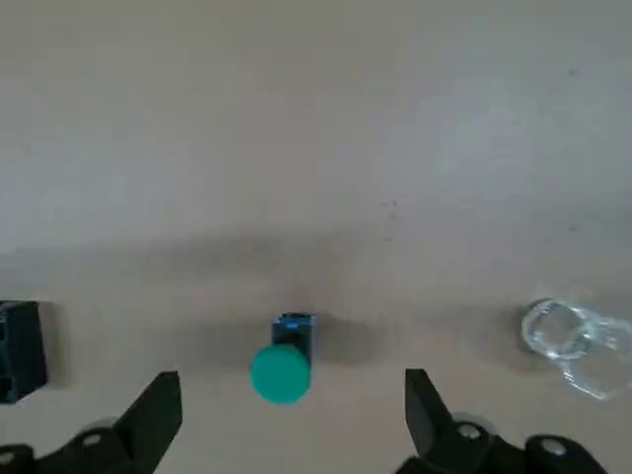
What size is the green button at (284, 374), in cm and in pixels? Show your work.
Actual size ≈ 3.8 cm
Edges: (251, 374), (310, 374)
Apparent size = 310 - 251 = 59 px
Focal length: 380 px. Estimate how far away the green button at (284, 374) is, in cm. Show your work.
Depth = focal length · actual size / apparent size = 380 · 3.8 / 59 = 24.5 cm
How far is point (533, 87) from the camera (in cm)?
27.4
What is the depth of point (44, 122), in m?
0.313
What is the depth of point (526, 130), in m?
0.277
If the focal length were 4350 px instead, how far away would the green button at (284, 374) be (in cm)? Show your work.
Depth = focal length · actual size / apparent size = 4350 · 3.8 / 59 = 280.2 cm
